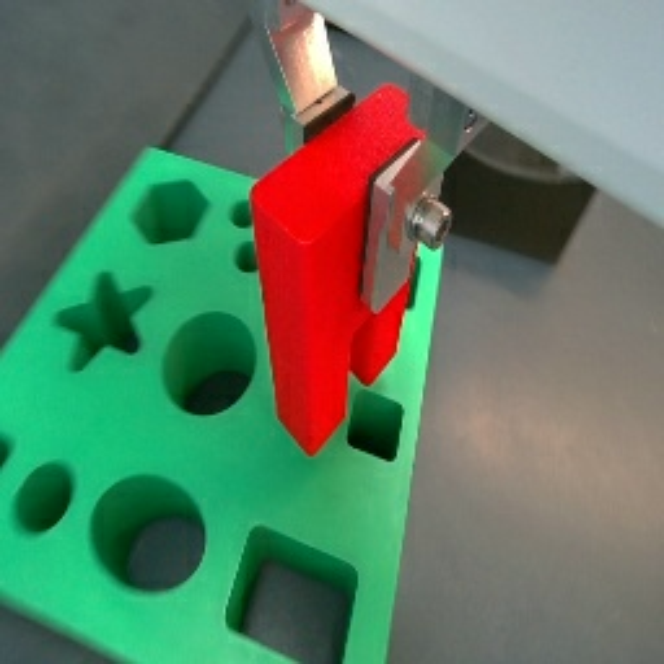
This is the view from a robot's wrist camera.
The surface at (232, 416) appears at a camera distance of 8.5 inches.
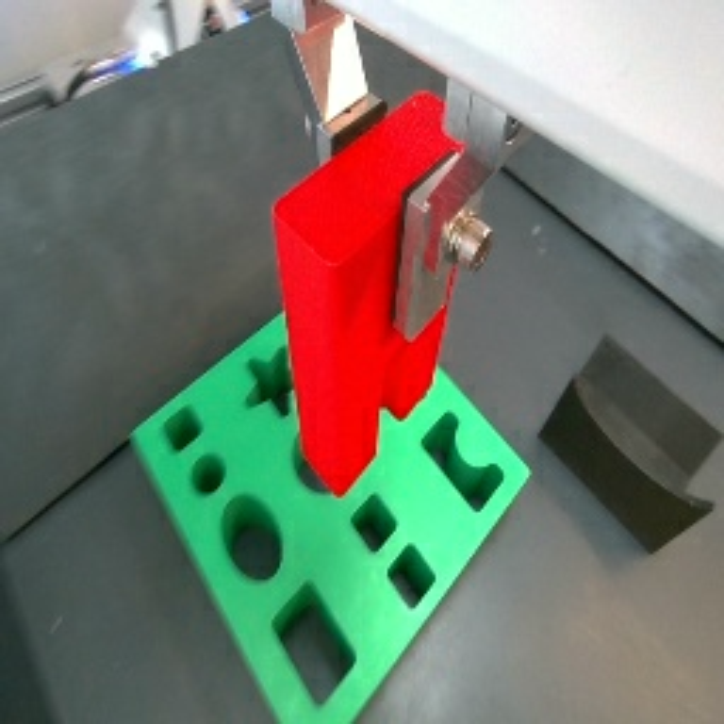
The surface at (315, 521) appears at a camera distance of 13.1 inches.
